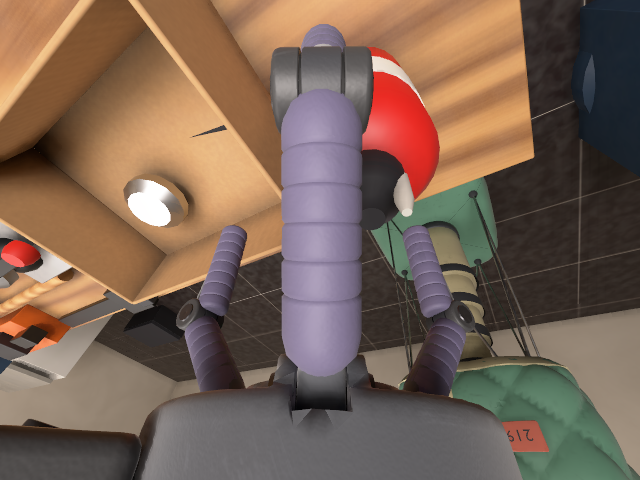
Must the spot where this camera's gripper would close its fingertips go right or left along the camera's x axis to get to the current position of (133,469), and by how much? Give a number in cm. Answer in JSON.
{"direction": "left", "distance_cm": 3.0}

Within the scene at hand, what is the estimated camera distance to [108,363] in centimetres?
259.1

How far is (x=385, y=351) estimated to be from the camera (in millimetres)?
2078

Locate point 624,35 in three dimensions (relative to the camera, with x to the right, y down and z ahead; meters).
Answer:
(0.712, -0.478, 0.637)

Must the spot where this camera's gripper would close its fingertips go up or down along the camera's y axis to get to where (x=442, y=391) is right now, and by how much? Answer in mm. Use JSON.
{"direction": "down", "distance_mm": 73}

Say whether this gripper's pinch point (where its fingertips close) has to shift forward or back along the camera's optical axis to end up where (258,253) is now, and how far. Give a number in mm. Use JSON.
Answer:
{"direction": "forward", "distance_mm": 142}

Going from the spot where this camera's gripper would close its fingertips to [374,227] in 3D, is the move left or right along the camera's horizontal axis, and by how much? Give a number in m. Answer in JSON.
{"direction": "right", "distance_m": 0.022}

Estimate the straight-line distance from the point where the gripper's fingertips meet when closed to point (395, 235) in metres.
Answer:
0.996

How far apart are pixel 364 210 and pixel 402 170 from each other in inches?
1.14

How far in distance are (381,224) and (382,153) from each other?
0.034 meters

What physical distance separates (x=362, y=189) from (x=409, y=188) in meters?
0.019

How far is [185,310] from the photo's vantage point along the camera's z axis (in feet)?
0.395

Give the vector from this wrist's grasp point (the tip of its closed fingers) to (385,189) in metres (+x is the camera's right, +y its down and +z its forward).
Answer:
(0.026, 0.002, -0.015)

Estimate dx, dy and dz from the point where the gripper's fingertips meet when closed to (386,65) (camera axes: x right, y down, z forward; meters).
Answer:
(0.040, -0.087, 0.042)

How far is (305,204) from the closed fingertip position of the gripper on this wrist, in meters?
0.092

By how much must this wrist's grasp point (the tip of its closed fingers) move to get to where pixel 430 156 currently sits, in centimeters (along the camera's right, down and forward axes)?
(5.4, -1.9, 0.7)

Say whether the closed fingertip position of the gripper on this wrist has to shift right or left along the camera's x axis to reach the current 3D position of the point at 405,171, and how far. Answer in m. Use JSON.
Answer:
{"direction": "right", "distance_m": 0.040}

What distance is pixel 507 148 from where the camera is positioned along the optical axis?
0.280m

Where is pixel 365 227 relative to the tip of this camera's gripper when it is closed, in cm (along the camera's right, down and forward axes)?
(1.8, 1.8, -1.1)

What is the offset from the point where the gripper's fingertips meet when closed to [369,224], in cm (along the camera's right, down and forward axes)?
(1.9, 1.7, -1.2)
